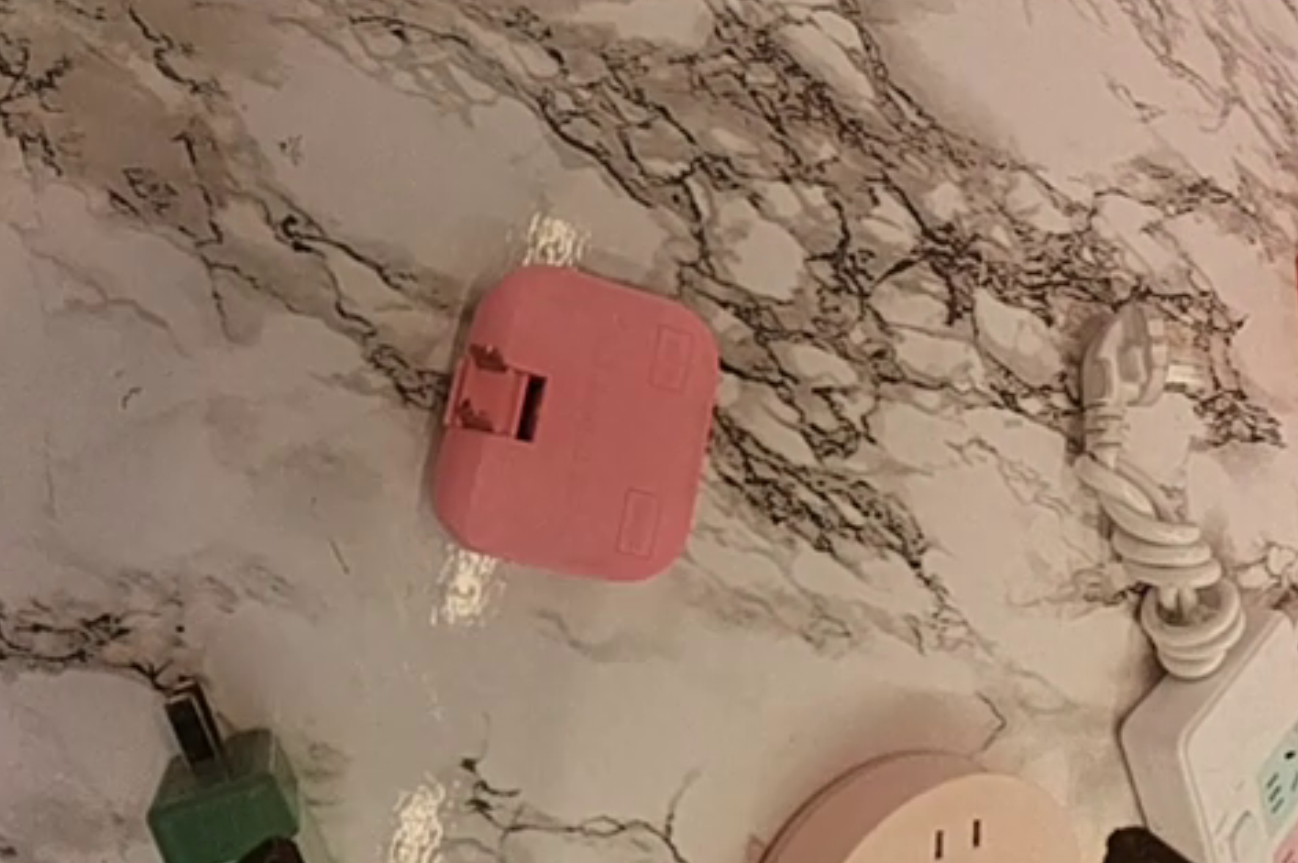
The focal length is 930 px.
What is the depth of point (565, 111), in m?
0.22
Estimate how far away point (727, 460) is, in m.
0.23
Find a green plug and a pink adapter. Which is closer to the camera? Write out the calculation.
Green plug: at (229, 795), depth ≈ 14.1 cm
Pink adapter: at (584, 383), depth ≈ 20.1 cm
Comparison: 14.1 < 20.1
Closer: green plug
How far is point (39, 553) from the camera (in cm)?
16.2
